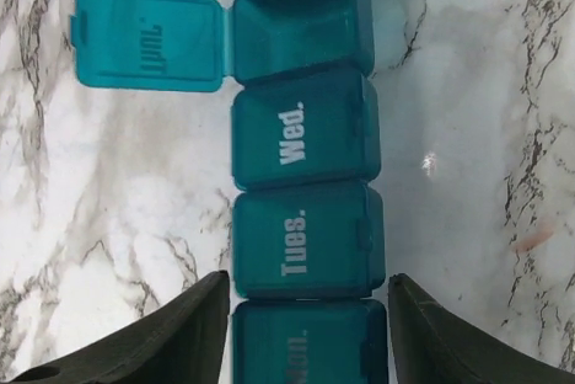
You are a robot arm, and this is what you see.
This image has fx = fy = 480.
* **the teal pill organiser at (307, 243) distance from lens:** 5.0 in
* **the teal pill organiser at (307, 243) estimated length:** 1.7 in
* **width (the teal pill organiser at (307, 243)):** 1.2 in
